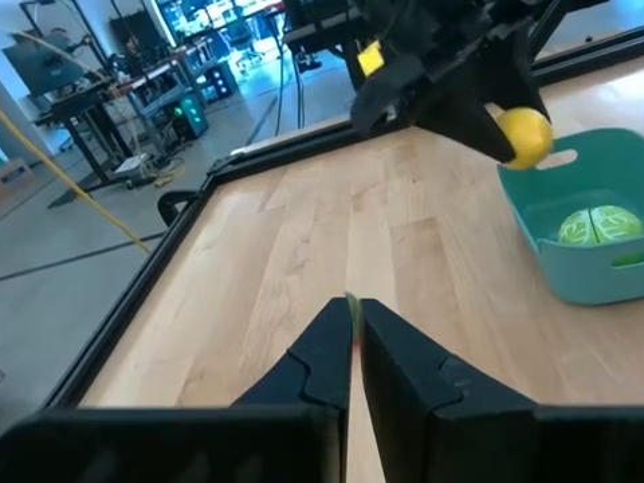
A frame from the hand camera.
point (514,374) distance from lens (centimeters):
27
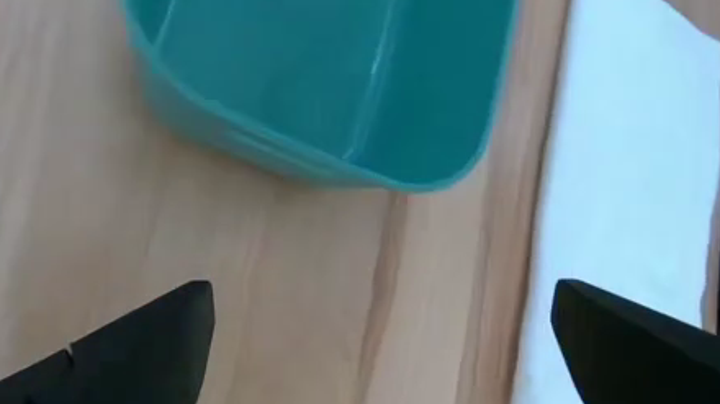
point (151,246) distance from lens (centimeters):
16
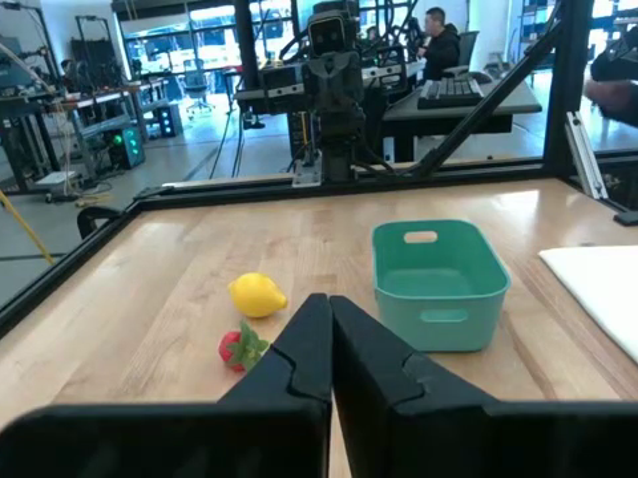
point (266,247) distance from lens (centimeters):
58
